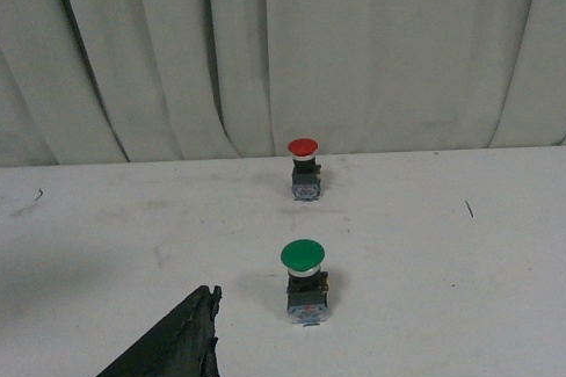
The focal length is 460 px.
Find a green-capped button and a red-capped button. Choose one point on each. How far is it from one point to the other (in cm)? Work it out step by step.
Green-capped button: pixel (303, 254), depth ~ 39.6 cm
Red-capped button: pixel (303, 146), depth ~ 58.0 cm
Gap across the image ~ 10.9 cm
Depth gap = 58.0 - 39.6 = 18.4 cm
Total distance = sqrt(gap across the image**2 + depth gap**2) = sqrt(10.9**2 + 18.4**2) = 21.4 cm
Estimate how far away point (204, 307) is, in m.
0.09
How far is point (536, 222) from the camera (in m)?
0.56
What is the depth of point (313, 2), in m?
0.57
